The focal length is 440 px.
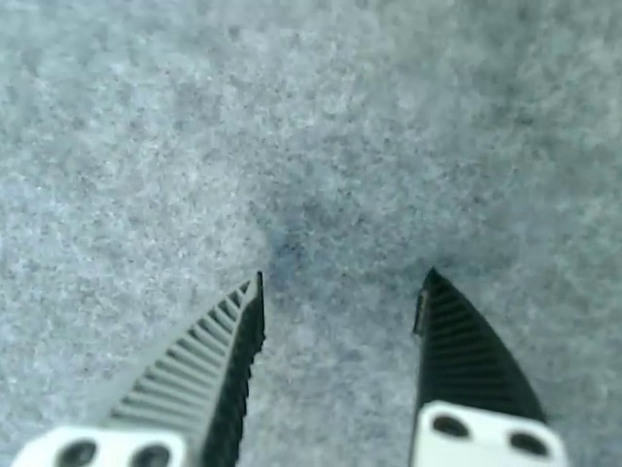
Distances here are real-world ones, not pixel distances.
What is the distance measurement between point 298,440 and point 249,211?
0.234ft

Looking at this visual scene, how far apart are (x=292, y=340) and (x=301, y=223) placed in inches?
1.34

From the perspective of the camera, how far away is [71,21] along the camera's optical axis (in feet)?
0.352

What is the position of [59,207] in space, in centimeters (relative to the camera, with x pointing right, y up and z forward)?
(-6.7, 0.8, 12.0)

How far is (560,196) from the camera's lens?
4.21 inches

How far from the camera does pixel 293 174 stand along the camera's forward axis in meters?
0.111

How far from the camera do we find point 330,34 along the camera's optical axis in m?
0.103

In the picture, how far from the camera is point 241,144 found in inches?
4.34

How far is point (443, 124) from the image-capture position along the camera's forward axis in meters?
0.105

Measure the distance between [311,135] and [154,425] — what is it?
0.234 ft

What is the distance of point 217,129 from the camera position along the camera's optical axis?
110 mm

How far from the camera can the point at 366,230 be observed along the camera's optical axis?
11.3 centimetres

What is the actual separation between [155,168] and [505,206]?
8.9 centimetres

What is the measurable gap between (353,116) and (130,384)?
0.251 feet

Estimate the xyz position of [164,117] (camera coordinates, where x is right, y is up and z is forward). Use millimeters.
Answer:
(-36, 30, 111)

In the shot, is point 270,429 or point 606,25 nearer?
point 606,25

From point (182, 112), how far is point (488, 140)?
0.075 meters

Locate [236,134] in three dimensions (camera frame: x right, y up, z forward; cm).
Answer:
(-1.8, 2.5, 11.0)

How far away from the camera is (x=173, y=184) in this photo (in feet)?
0.377
